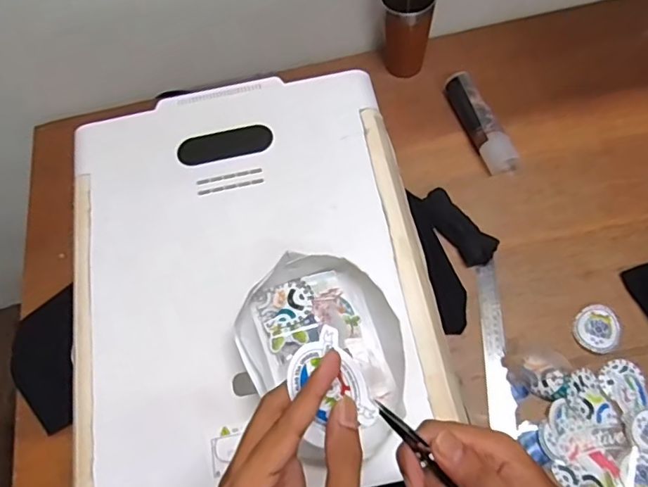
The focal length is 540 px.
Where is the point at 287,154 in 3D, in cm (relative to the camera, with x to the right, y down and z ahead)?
(-4.5, -11.1, 66.8)

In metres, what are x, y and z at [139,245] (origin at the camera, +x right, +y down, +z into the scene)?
(-0.219, 0.002, 0.635)

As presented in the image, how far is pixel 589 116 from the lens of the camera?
0.86 m

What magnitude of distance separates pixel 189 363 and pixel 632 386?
1.800ft

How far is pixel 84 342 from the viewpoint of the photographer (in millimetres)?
595

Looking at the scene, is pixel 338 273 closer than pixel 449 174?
Yes

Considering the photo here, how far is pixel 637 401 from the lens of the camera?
673mm

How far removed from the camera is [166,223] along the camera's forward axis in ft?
2.12

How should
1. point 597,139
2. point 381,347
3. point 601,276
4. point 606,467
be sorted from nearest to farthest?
point 381,347
point 606,467
point 601,276
point 597,139

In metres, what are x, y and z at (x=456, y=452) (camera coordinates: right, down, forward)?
(0.077, 0.122, 0.312)

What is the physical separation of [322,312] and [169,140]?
12.26 inches

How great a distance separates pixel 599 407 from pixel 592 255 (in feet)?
0.70

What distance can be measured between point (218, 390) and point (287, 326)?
98 mm

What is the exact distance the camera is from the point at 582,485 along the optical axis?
642 millimetres

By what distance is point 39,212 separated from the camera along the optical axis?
2.836 feet

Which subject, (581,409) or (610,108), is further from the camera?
(610,108)

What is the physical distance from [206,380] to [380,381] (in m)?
0.18

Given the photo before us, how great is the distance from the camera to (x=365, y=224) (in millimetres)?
622

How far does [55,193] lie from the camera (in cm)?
88.2

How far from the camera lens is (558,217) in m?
0.80

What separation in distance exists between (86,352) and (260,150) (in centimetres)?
31.1

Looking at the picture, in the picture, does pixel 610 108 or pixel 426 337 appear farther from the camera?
pixel 610 108

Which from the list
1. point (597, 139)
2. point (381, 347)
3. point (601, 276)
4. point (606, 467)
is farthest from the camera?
point (597, 139)
